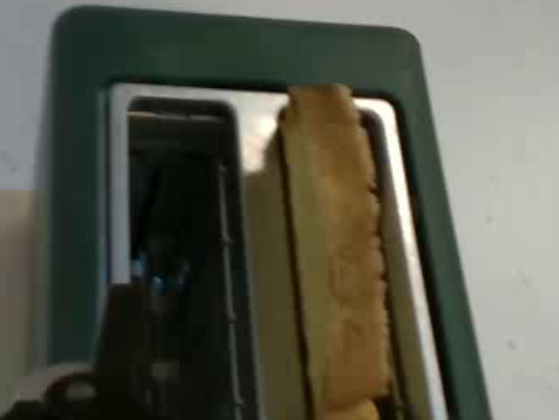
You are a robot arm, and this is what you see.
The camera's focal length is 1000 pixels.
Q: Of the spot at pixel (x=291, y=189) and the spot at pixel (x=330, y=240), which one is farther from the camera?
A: The spot at pixel (x=291, y=189)
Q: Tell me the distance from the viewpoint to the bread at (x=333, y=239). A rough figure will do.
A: Around 25 cm
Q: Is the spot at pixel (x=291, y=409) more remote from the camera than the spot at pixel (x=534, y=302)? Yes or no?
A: No
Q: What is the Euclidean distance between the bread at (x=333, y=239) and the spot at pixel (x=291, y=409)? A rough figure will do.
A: Around 6 cm
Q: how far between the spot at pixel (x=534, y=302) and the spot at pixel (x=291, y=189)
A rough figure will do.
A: Around 24 cm
